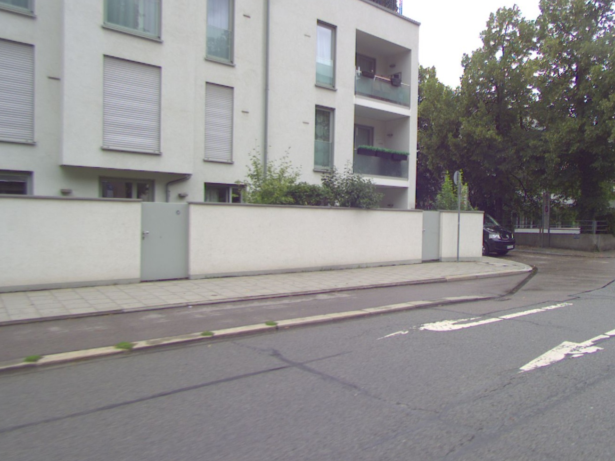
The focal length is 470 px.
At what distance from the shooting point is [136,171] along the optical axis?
1299 cm

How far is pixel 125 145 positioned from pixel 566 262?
15.4m

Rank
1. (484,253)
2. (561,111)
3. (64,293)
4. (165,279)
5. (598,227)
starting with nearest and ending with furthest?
(64,293) < (165,279) < (484,253) < (561,111) < (598,227)

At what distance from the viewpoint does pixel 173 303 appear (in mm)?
7859

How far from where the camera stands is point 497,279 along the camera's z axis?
12.4m

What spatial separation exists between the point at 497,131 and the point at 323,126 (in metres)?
13.0

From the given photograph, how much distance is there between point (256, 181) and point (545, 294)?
7.38 m

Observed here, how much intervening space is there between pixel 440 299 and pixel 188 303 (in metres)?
4.78

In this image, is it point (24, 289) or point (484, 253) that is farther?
point (484, 253)

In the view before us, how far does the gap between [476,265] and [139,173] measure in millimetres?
10217

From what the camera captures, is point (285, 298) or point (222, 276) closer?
point (285, 298)

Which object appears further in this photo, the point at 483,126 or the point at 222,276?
the point at 483,126

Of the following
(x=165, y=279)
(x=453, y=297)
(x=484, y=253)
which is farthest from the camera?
(x=484, y=253)

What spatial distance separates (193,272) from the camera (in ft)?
34.0

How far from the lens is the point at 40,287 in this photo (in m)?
8.75

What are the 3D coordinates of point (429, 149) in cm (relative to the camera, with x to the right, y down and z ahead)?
(719, -463, 2696)

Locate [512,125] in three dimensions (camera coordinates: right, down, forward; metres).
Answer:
(11.88, -5.83, 26.06)

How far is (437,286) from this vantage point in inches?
427

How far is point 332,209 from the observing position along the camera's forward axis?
495 inches

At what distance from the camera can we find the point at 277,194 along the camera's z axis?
1164 cm

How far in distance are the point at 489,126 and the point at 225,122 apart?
15310 mm

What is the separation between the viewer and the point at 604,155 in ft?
69.0

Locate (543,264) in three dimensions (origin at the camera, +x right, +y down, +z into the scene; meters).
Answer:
(8.56, 1.19, 16.33)
